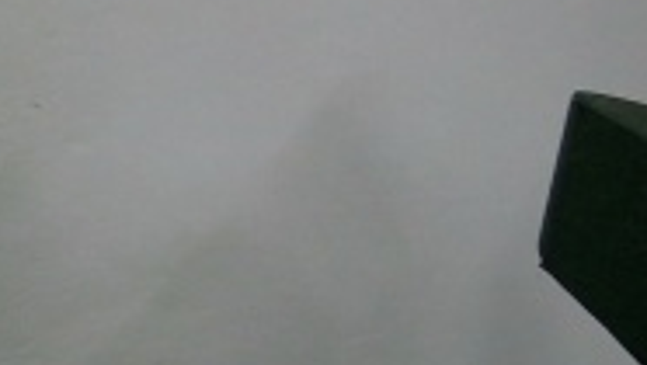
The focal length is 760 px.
Q1. In the actual world, point 314,92 is how far from point 206,199 in mm? Roughly is fine. Leave out the unit.
A1. 30

Q2. Tell me how far into the scene point 109,252 sits, measured from the camera. Use mm. Roughly is fine. Leave out the unit.
A2. 118

Q3. Can you estimate how far point 109,252 is from point 471,29 in mm? Roughly is fine. Leave out the unit.
A3. 86

Q4. farther from camera: point 471,29 or point 109,356?
A4. point 471,29

